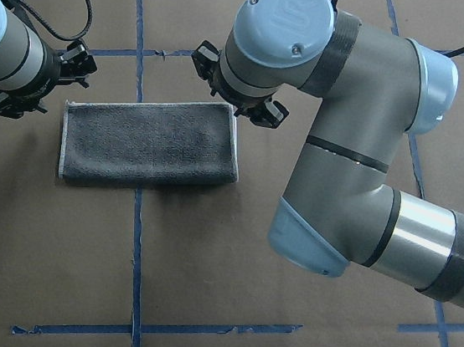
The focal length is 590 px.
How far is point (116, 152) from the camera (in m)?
0.83
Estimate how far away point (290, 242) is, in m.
0.51
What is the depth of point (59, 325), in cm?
75.8
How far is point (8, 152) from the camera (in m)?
0.84
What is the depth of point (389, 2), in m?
0.93
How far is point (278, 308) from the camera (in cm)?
76.7
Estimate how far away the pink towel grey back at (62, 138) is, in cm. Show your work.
Edge pixels: (61, 177), (64, 99)
Real size ≈ 11.8 cm
Size in pixels = √((64 − 61)² + (177 − 99)²) = 78 px
Depth = focal length × real size ÷ size in pixels = 590 × 11.8 ÷ 78 = 89.3 cm
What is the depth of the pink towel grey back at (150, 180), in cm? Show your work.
Edge pixels: (61, 177), (238, 182)
Real size ≈ 24.8 cm
Size in pixels = √((238 − 61)² + (182 − 177)²) = 177 px
Depth = focal length × real size ÷ size in pixels = 590 × 24.8 ÷ 177 = 82.7 cm
